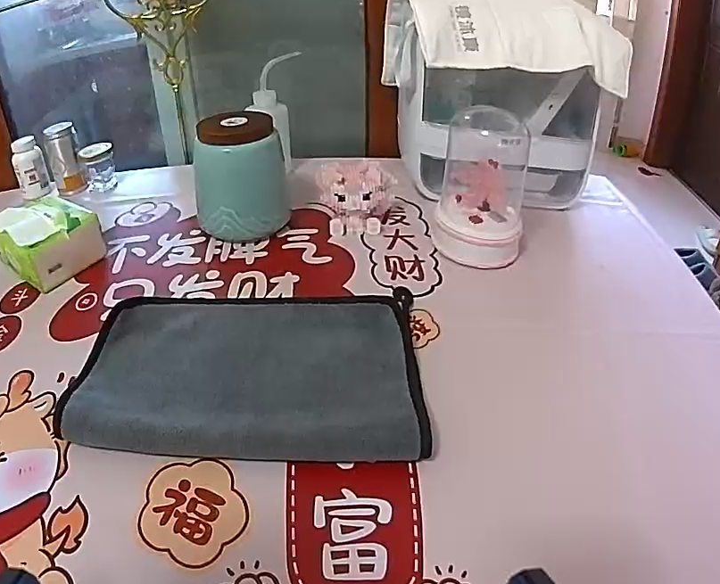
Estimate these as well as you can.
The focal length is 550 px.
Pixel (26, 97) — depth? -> Its depth is about 76.3 centimetres.
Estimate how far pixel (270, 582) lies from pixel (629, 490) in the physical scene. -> Best guess: 29.1 centimetres.
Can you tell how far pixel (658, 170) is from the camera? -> Depth: 296.0 centimetres.
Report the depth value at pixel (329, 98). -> Roughly 85.0 centimetres.
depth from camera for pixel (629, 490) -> Close to 38.4 centimetres.
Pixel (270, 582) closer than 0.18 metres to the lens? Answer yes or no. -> No.
